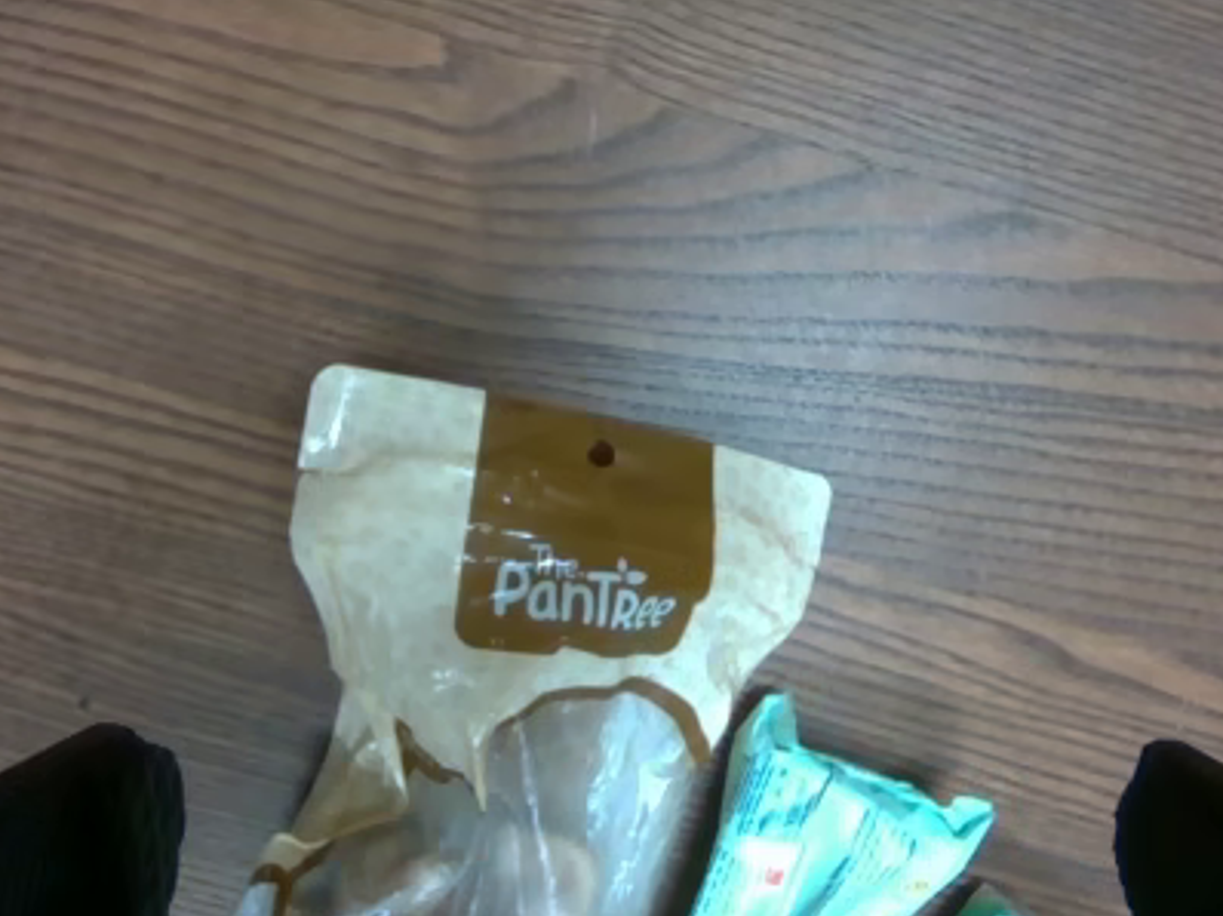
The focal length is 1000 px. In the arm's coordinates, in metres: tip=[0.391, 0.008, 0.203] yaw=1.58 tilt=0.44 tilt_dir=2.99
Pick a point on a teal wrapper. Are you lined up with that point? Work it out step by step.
Teal wrapper: at (843, 846)
Spot straight below the gripper: (588, 554)
Error right in the image ≈ 0.072 m
Error up in the image ≈ -0.085 m
Image right, in the arm's axes = (cos(yaw), sin(yaw)) = (cos(1.58), sin(1.58)) = (-0.009, 1.000)
Image up, in the arm's axes = (-sin(yaw), cos(yaw)) = (-1.000, -0.009)
Move = error right * image right + error up * image up = 0.072 * (-0.009, 1.000) + (-0.085) * (-1.000, -0.009) = (0.084, 0.073) m
Goal = tip + move = (0.391, 0.008) + (0.084, 0.073) = (0.475, 0.081) m
Distance to move = sqrt(0.084^2 + 0.073^2) = 0.111 m
Lined up (within 0.02 m)? 0.111 >= 0.02, so no
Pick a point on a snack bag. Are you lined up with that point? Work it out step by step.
Snack bag: at (557, 557)
Spot straight below the gripper: (588, 554)
Error right in the image ≈ -0.008 m
Error up in the image ≈ -0.001 m
Image right, in the arm's axes = (cos(yaw), sin(yaw)) = (cos(1.58), sin(1.58)) = (-0.009, 1.000)
Image up, in the arm's axes = (-sin(yaw), cos(yaw)) = (-1.000, -0.009)
Move = error right * image right + error up * image up = -0.008 * (-0.009, 1.000) + (-0.001) * (-1.000, -0.009) = (0.001, -0.008) m
Goal = tip + move = (0.391, 0.008) + (0.001, -0.008) = (0.392, 0.000) m
Distance to move = sqrt(0.001^2 + (-0.008)^2) = 0.008 m
Lined up (within 0.02 m)? 0.008 < 0.02, so yes
